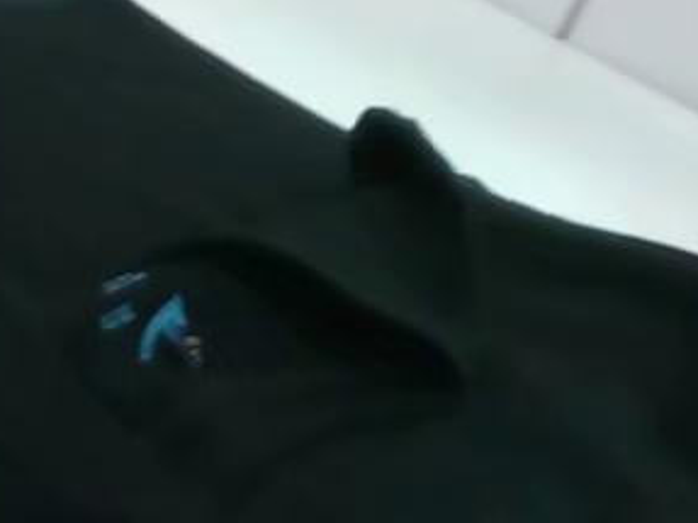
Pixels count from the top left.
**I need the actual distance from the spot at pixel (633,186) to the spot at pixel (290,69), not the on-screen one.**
approx. 18.8 centimetres

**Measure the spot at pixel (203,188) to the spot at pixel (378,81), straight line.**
approx. 25.1 centimetres

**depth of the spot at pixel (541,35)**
approx. 97.9 centimetres

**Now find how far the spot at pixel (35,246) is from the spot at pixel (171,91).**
approx. 15.1 centimetres

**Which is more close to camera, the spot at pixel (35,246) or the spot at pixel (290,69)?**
the spot at pixel (35,246)

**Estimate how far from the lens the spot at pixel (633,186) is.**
approx. 75.4 centimetres

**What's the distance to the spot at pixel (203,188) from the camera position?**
approx. 50.0 centimetres

